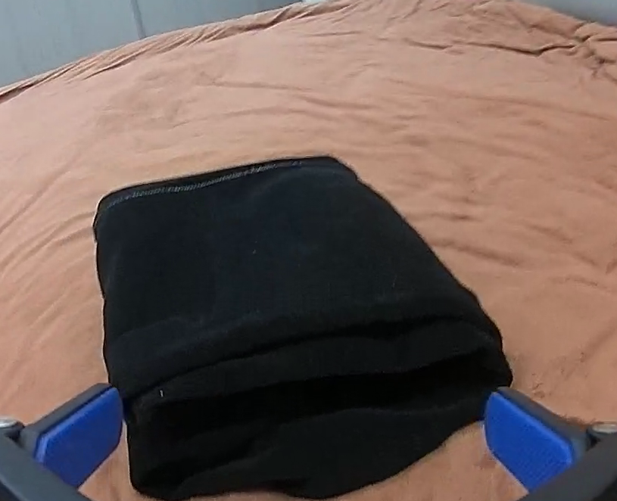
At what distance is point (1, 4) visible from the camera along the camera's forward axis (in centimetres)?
288.0

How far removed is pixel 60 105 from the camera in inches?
40.73

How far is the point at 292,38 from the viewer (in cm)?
115.2

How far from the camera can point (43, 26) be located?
3.001 m

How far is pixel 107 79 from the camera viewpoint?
1138mm

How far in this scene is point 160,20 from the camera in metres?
3.151
